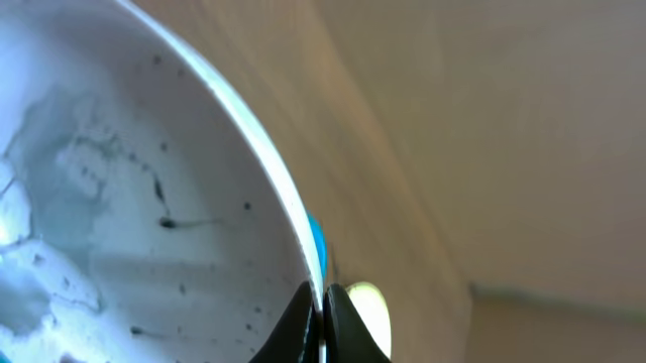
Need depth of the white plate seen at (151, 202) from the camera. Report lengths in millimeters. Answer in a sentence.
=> The distance from the camera to the white plate seen at (151, 202) is 110 millimeters.
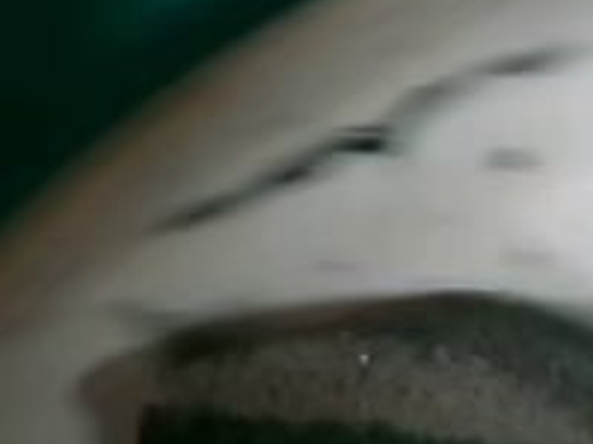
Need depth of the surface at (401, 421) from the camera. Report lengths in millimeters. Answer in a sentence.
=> The distance from the camera to the surface at (401, 421) is 84 millimeters.
